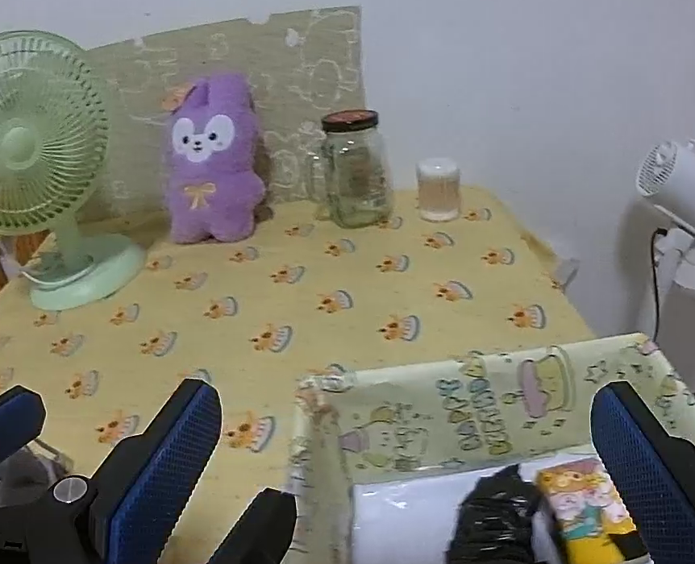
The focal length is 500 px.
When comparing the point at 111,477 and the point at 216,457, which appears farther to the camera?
the point at 216,457

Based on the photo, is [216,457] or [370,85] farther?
[370,85]

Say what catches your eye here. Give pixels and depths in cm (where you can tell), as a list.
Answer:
- green fan [22,156]: 40.2 cm
- cartoon-print packet [585,520]: 21.3 cm
- yellow-clothed table [327,277]: 52.9 cm
- glass jar [357,170]

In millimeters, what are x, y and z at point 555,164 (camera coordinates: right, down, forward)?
(322, -181, 711)

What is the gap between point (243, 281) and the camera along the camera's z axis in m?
0.542

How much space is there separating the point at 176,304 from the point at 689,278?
69.2 cm

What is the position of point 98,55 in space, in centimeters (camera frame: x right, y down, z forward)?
(-37.2, -31.8, 60.5)

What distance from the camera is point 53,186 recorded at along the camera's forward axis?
449 millimetres

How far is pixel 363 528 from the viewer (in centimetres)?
26.1

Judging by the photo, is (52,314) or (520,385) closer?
(520,385)

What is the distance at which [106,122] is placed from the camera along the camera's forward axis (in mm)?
464

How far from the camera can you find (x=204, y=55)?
61.9 centimetres

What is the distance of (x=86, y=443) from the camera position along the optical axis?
1.136ft

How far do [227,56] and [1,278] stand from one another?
0.580m

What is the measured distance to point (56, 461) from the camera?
0.327 m

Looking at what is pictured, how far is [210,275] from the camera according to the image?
0.563 m

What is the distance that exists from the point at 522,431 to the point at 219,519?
0.194 meters

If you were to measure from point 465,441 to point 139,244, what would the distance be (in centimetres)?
54.3
